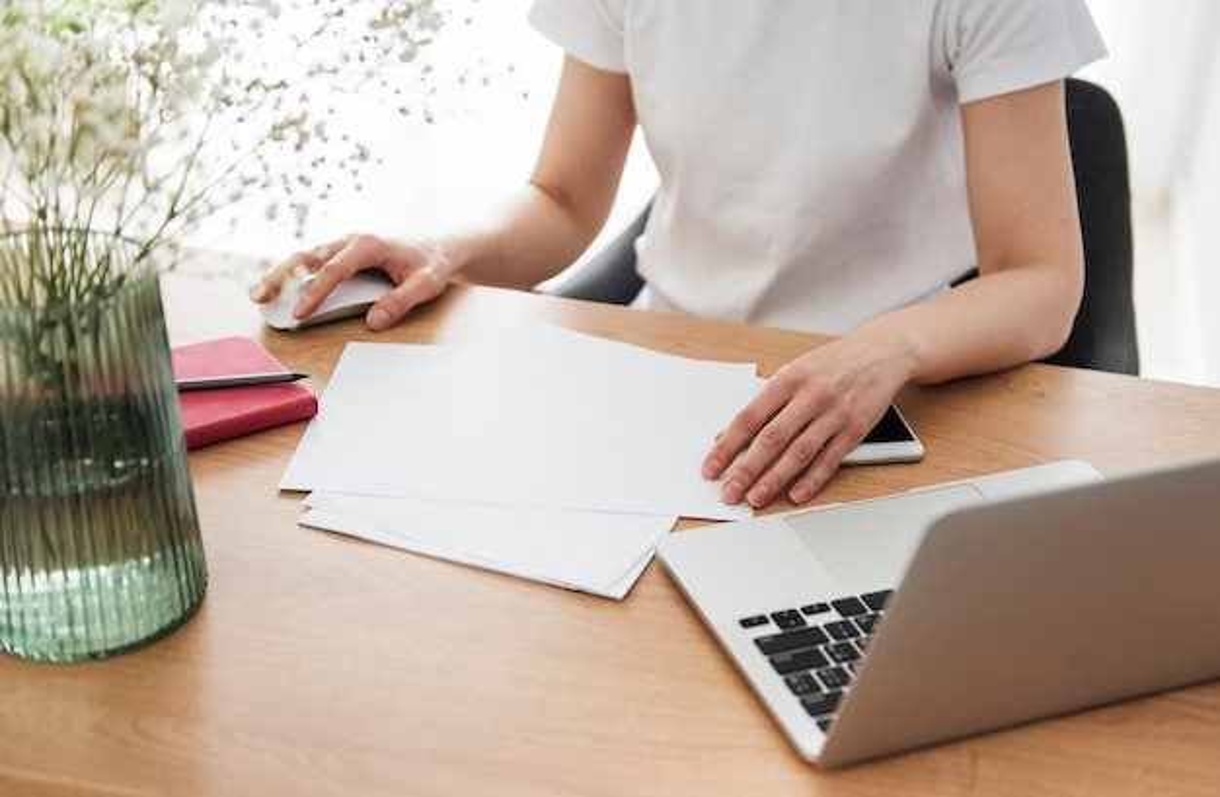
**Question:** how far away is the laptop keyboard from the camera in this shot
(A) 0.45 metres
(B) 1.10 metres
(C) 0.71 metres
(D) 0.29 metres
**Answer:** B

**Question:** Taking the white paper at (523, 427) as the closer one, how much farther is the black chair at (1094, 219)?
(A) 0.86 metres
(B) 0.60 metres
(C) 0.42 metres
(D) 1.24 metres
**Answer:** C

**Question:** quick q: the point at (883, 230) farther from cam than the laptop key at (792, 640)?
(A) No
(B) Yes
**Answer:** B

